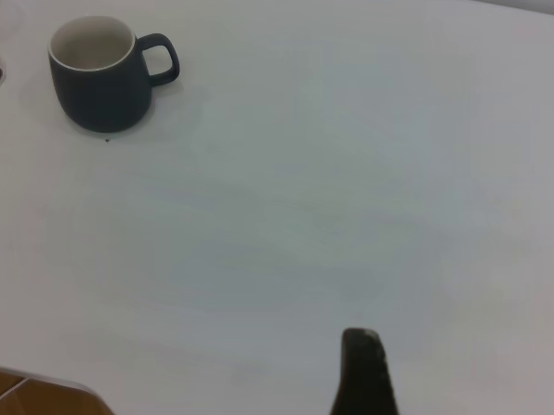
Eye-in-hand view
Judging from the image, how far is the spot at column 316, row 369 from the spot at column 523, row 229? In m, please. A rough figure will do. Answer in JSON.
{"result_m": 0.25}

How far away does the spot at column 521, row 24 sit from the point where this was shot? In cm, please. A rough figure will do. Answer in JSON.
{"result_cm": 71}

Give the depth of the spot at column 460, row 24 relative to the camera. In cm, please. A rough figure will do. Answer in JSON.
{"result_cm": 70}

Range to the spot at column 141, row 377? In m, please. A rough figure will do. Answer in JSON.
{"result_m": 0.46}

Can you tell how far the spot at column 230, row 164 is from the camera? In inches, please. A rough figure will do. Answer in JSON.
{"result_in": 23}

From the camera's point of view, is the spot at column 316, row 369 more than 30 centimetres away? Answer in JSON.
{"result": true}

